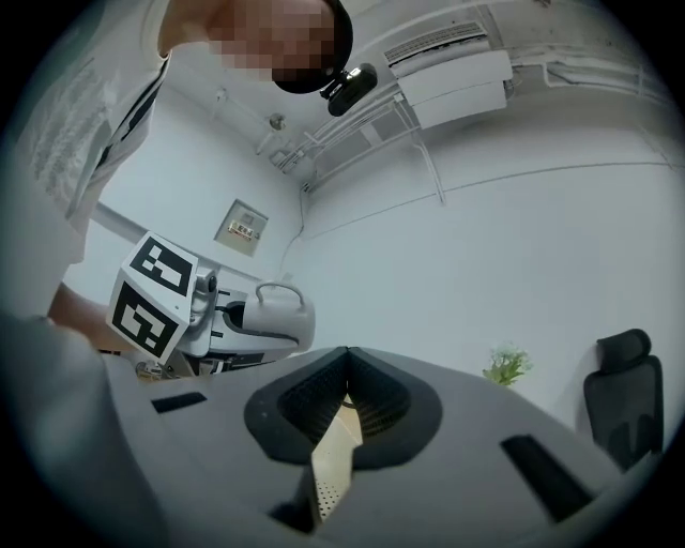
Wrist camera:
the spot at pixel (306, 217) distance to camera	2143 millimeters
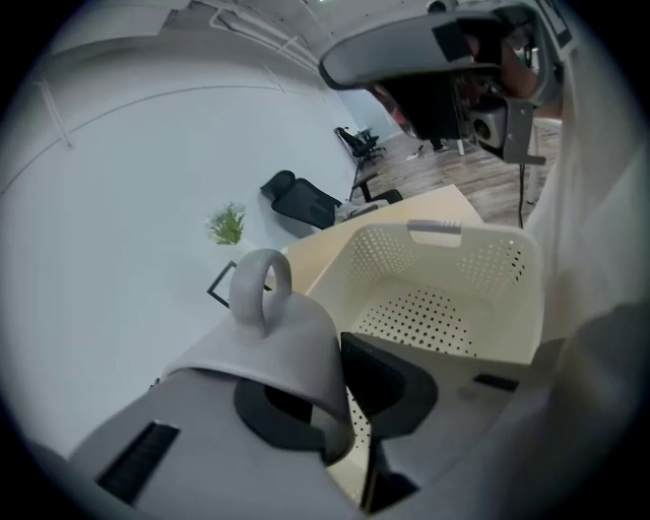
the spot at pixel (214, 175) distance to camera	737 millimeters
